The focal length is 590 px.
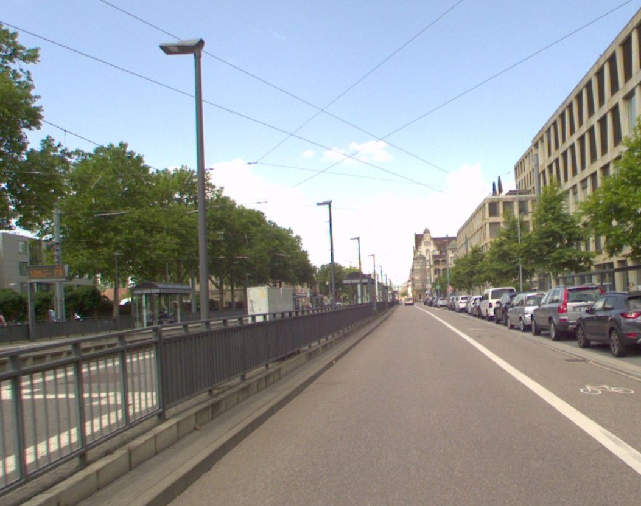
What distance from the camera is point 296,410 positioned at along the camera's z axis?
7618mm

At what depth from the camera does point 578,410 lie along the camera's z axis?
6803 mm

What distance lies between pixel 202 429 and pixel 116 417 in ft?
2.83

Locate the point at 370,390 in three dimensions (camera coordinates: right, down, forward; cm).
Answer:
(83, 215, 922)

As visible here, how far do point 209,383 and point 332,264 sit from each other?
13.6 metres

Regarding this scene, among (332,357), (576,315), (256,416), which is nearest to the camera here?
(256,416)

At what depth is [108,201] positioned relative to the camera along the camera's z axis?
174ft

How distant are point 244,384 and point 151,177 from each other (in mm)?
53798

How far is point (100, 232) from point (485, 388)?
50340 millimetres

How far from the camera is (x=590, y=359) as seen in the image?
12591 millimetres

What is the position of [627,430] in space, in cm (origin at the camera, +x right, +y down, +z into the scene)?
(319, 182, 559)

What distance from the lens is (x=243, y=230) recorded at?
243 feet

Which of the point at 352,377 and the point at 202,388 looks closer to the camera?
the point at 202,388

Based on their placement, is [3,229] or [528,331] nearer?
[528,331]

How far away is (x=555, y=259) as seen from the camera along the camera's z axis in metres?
34.5

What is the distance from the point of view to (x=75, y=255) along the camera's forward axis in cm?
5378

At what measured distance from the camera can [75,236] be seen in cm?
5391

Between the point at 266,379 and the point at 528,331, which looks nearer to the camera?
the point at 266,379

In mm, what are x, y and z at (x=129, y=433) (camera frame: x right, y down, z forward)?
(-1563, 1516, 5228)

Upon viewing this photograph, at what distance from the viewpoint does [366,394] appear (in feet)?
28.7

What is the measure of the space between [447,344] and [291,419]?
12274 mm

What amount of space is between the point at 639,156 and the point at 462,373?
15484 mm

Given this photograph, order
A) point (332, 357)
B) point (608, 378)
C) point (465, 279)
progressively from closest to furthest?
point (608, 378) → point (332, 357) → point (465, 279)
